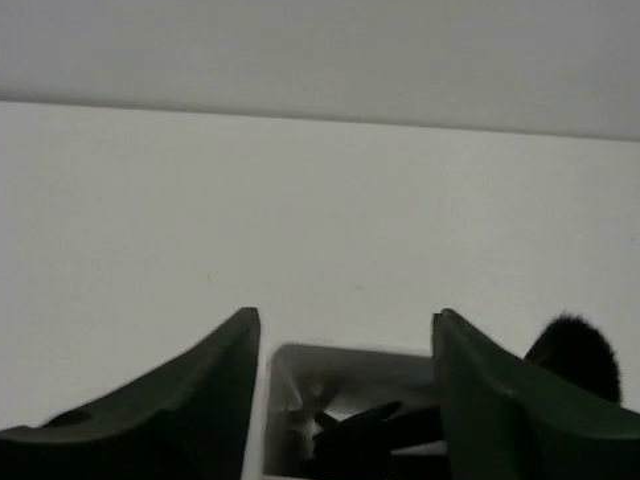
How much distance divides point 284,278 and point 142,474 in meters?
0.29

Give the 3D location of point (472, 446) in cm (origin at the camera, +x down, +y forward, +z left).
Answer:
(4.1, 10.2, -3.1)

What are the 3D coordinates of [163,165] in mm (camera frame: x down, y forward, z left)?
(-57, 409, 120)

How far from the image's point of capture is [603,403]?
0.255 feet

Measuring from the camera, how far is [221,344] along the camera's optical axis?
0.376 feet

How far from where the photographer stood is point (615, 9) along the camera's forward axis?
0.29 meters

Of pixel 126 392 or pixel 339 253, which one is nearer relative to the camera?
pixel 126 392

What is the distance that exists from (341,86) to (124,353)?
0.781ft

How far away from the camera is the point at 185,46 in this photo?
37.5 cm

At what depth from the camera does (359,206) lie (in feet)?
1.24

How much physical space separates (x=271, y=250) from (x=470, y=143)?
17.2cm

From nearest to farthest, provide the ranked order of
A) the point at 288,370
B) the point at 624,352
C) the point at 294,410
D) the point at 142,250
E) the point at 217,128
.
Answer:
the point at 288,370
the point at 294,410
the point at 624,352
the point at 142,250
the point at 217,128

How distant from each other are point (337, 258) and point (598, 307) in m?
0.17

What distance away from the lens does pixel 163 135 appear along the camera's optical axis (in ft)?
1.39

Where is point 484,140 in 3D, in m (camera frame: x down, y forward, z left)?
(-0.076, 0.394, -0.127)

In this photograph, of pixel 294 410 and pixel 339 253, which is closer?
pixel 294 410

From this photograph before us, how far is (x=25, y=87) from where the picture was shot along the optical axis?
44.2 centimetres

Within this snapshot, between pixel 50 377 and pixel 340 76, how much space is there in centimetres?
27.9

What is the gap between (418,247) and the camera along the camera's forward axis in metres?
0.36

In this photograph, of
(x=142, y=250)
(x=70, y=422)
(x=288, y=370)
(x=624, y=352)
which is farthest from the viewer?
(x=142, y=250)

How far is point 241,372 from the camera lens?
126 mm

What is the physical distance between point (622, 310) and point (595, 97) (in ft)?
0.49

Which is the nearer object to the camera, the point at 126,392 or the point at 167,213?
the point at 126,392
